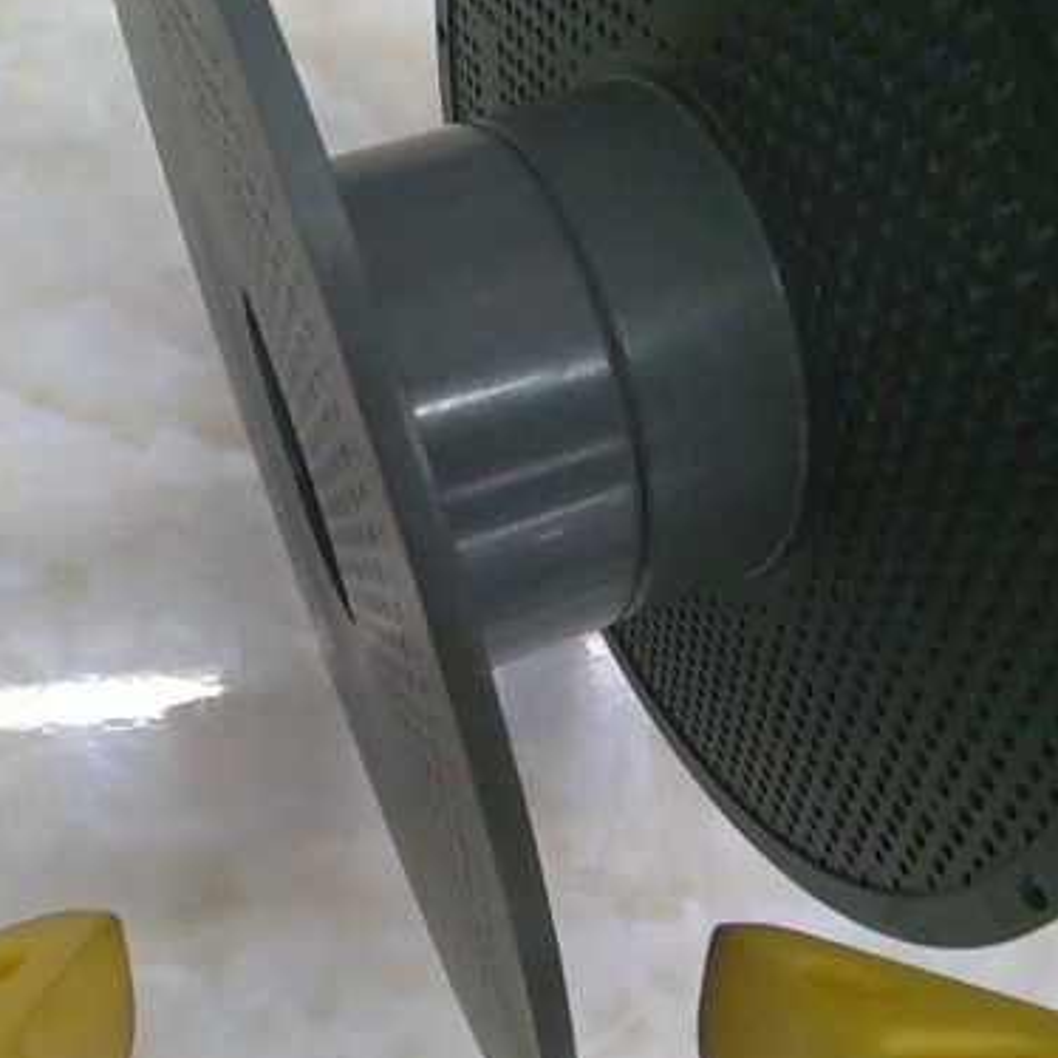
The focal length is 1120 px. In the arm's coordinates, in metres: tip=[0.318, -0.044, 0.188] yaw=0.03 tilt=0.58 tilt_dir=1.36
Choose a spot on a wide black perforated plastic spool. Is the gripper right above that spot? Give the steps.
Wide black perforated plastic spool: pixel (946, 714)
Going straight down, the gripper lands at: (303, 786)
Gap right in the picture ≈ 0.065 m
Gap up in the picture ≈ 0.021 m
Picture right, in the arm's axes = (cos(yaw), sin(yaw)) = (cos(0.03), sin(0.03)) = (1.000, 0.030)
Picture up, in the arm's axes = (-sin(yaw), cos(yaw)) = (-0.030, 1.000)
Move = gap right × picture right + gap up × picture up = 0.065 × (1.000, 0.030) + 0.021 × (-0.030, 1.000) = (0.064, 0.023) m
Target = tip + move = (0.318, -0.044) + (0.064, 0.023) = (0.382, -0.021) m
Distance to move = √(0.064² + 0.023²) = 0.068 m
Lined up (within 0.02 m)? 0.068 ≥ 0.02, so no
